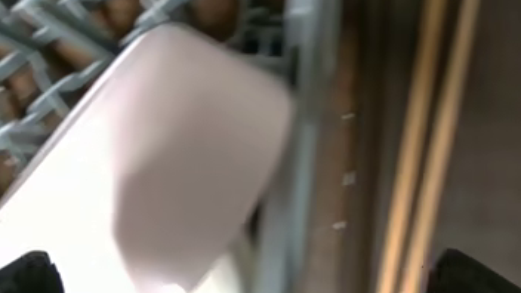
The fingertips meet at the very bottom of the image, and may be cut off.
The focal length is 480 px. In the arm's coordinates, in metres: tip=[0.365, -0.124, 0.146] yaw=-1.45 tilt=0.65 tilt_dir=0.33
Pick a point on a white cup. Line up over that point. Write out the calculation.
White cup: at (153, 190)
Where the gripper would land: (261, 250)
Offset right in the image ≈ -0.023 m
Offset up in the image ≈ 0.017 m
Image right, in the arm's axes = (cos(yaw), sin(yaw)) = (cos(-1.45), sin(-1.45)) = (0.121, -0.993)
Image up, in the arm's axes = (-sin(yaw), cos(yaw)) = (0.993, 0.121)
Move = offset right × image right + offset up × image up = -0.023 × (0.121, -0.993) + 0.017 × (0.993, 0.121) = (0.014, 0.025) m
Target = tip + move = (0.365, -0.124) + (0.014, 0.025) = (0.379, -0.099) m
Length of the move = √(0.014² + 0.025²) = 0.029 m
Lined up before moving (within 0.02 m)? 0.029 ≥ 0.02, so no
